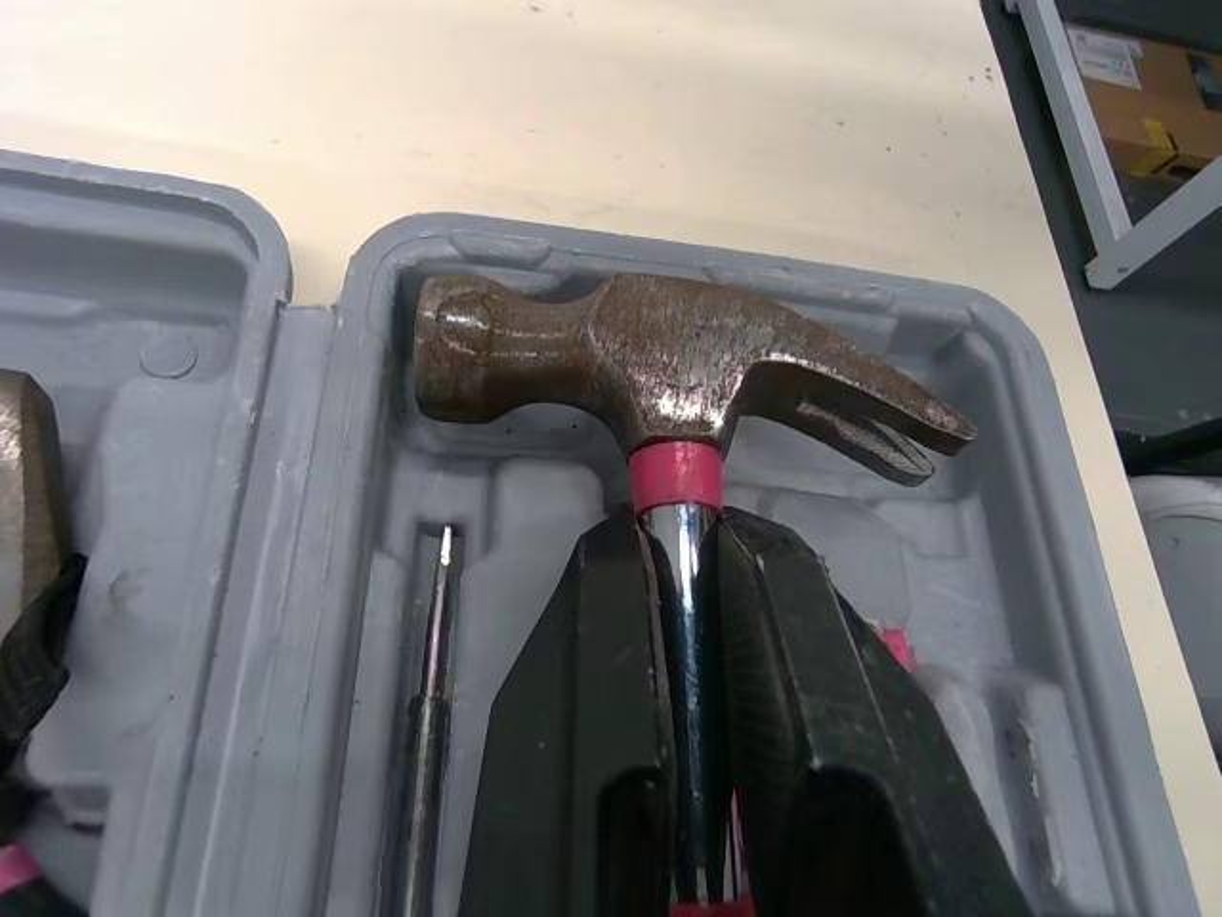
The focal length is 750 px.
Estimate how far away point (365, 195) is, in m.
0.14
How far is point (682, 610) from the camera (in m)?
0.09
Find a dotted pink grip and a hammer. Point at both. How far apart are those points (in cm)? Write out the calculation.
Dotted pink grip: pixel (673, 472), depth ≈ 9.8 cm
Hammer: pixel (669, 358), depth ≈ 10.2 cm
Difference in the image plane ≈ 1.5 cm
Depth difference = 10.2 − 9.8 = 0.4 cm
Distance = √(difference in the image plane² + depth difference²) = √(1.5² + 0.4²) = 1.6 cm
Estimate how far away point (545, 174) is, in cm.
15.0
